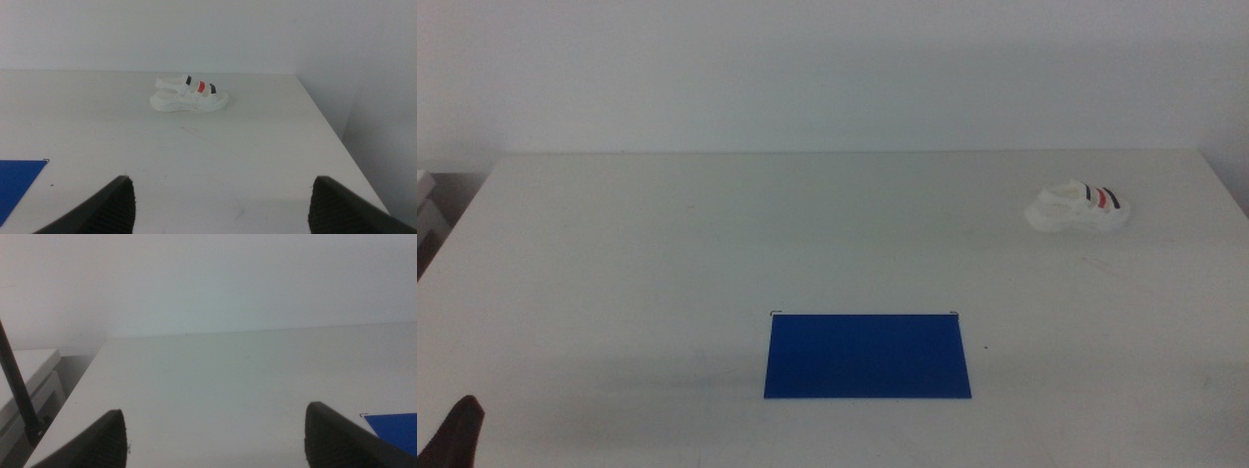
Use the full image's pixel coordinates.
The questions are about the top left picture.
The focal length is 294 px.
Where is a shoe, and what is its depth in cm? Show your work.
Position in the image: (189, 95)
Opposite edges: (154, 93), (227, 93)
Size in pixels = 227 - 154 = 73 px
True size ~ 12.6 cm
Depth = focal length * true size / size in pixels = 294 * 12.6 / 73 = 50.7 cm
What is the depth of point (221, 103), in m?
0.499
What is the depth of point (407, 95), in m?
0.510
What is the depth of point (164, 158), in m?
0.386
